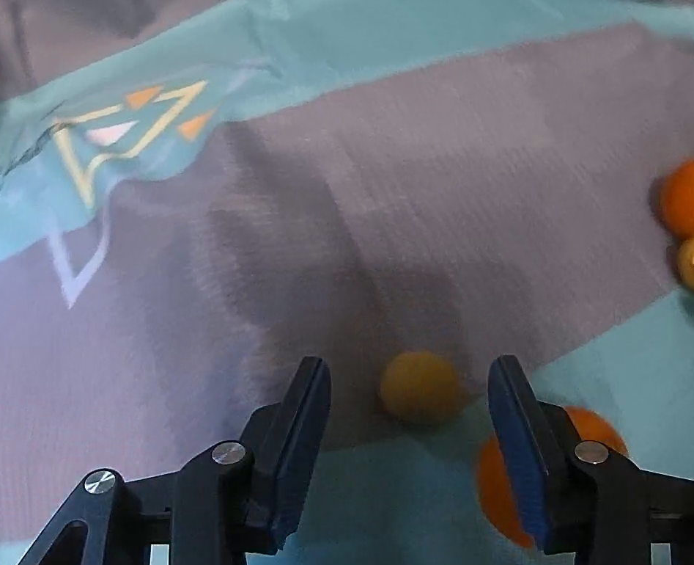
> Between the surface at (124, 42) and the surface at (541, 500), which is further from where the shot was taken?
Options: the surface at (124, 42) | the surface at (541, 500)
the surface at (124, 42)
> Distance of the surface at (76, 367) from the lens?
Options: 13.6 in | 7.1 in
7.1 in
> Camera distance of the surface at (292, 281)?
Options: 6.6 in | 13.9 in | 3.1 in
6.6 in
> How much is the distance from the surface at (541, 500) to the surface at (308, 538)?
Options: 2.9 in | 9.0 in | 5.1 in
2.9 in
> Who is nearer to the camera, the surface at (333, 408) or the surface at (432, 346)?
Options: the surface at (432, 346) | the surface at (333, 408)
the surface at (333, 408)
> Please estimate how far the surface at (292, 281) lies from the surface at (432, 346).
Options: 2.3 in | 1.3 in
2.3 in
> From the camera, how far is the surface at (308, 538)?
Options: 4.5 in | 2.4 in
4.5 in
